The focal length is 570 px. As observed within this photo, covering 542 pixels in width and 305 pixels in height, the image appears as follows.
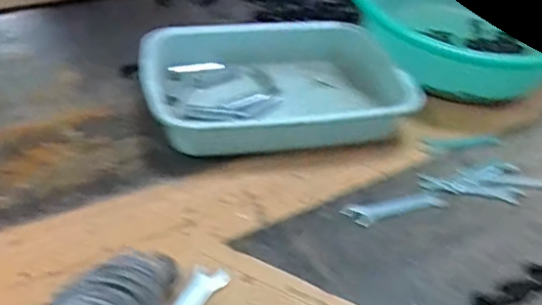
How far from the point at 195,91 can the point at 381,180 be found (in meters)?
0.27

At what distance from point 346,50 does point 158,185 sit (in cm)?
33.9

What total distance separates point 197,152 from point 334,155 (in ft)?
0.53

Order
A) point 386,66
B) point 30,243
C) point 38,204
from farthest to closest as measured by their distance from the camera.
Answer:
point 386,66
point 38,204
point 30,243

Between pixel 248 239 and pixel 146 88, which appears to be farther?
pixel 146 88

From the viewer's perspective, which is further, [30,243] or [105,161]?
[105,161]

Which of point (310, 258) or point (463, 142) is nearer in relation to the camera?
point (310, 258)

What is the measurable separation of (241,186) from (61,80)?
0.34 metres

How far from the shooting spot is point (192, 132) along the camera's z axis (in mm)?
630

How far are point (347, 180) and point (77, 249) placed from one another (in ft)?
0.97

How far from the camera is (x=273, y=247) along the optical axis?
1.800 ft

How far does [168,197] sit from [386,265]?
0.769 feet

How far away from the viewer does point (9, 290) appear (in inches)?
19.46

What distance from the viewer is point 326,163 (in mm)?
657

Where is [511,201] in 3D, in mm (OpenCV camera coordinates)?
(268, 55, 635)

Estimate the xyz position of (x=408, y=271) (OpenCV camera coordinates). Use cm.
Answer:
(13.2, 11.4, 54.5)

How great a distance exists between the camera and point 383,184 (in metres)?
0.64

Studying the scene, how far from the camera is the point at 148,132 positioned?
2.202ft

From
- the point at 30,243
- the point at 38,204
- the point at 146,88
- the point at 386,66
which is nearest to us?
the point at 30,243

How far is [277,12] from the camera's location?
1.00 meters

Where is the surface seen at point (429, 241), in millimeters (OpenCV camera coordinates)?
(160, 91, 576)

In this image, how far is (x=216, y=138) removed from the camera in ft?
2.07

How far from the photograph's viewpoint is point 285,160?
2.156ft
